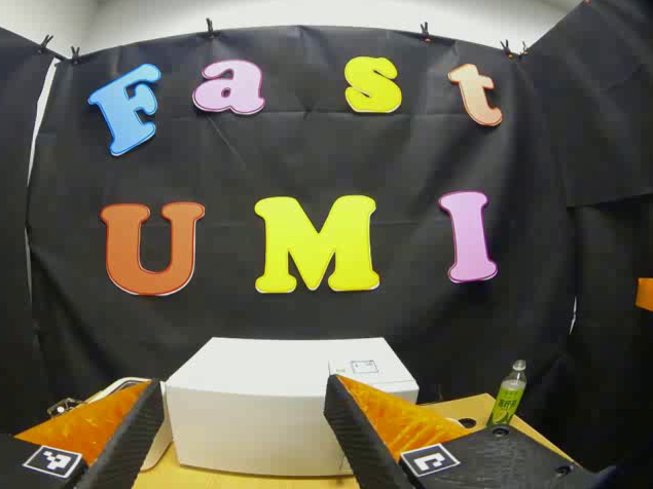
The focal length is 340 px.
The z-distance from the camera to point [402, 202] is 94.3 cm.
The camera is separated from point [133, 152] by 82.1 cm.
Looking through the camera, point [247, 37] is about 92.0 cm away.
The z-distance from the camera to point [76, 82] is 76.9 cm.
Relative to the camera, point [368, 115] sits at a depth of 95.1 cm.
